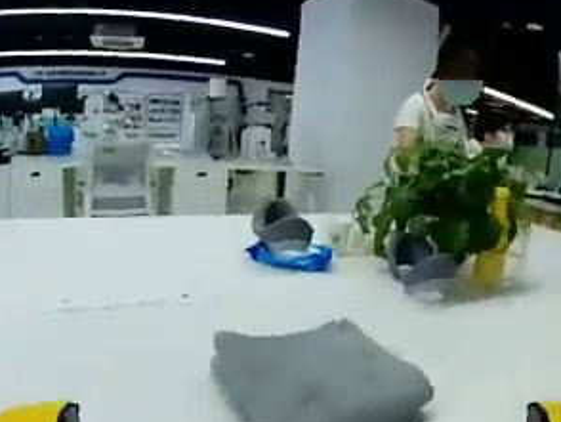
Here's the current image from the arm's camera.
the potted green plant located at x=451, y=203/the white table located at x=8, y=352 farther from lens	The potted green plant
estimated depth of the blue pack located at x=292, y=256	80.7 centimeters
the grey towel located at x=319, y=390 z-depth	35.5 centimeters
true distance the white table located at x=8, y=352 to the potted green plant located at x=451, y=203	77.1 centimeters
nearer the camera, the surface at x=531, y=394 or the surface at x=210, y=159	The surface at x=531, y=394
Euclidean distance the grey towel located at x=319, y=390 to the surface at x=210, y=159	304.4 centimeters
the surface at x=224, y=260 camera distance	82.7 centimeters
